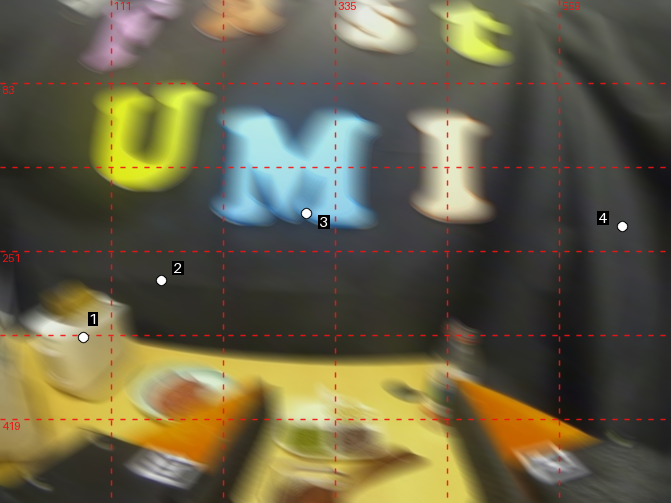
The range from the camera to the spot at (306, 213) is 31.7 inches.
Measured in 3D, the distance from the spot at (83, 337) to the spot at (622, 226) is 45.0 inches.
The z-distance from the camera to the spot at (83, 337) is 18.5 inches.
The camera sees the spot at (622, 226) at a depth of 20.3 inches.
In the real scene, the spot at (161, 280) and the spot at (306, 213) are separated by 18.0 inches, point to point.
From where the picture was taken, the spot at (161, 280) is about 32.1 inches away.
